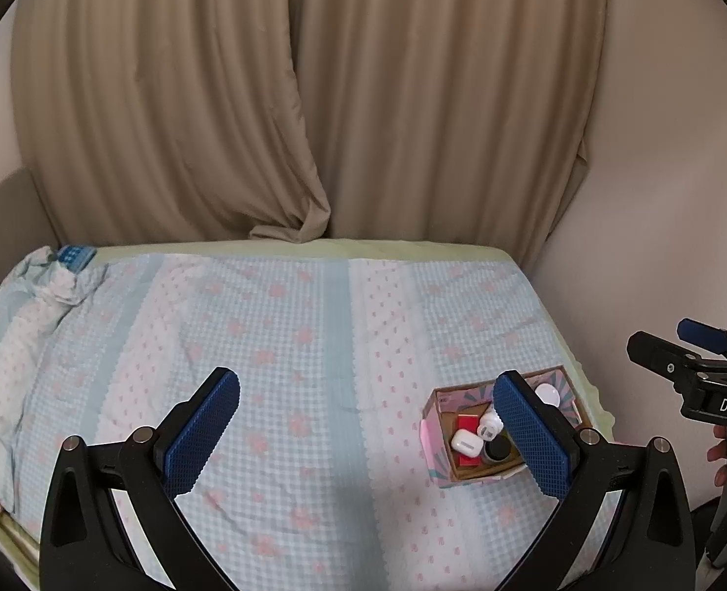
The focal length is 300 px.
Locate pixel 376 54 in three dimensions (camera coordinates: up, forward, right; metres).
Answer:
(0.617, 0.595, 0.030)

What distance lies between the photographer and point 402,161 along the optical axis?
83.7 centimetres

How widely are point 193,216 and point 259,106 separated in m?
0.459

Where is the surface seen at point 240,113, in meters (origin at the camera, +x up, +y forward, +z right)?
(0.494, 0.665, -0.338)

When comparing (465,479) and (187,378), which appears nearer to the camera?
(465,479)

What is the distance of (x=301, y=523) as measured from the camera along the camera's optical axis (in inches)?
14.45

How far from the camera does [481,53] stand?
0.589 meters

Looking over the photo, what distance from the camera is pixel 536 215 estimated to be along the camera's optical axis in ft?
3.059

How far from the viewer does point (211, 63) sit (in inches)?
22.20

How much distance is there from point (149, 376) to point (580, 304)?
1.233 meters

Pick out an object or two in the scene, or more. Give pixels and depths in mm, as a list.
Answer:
- box [459,478]: 378 mm

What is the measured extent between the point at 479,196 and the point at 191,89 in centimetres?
97.8

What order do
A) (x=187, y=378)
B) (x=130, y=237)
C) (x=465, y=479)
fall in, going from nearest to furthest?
(x=465, y=479), (x=187, y=378), (x=130, y=237)

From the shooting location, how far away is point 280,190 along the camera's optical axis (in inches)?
32.93

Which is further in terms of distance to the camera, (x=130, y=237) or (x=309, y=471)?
(x=130, y=237)

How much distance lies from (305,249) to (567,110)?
93.7 centimetres

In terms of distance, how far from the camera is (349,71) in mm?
644

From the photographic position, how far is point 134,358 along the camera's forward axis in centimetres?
52.4
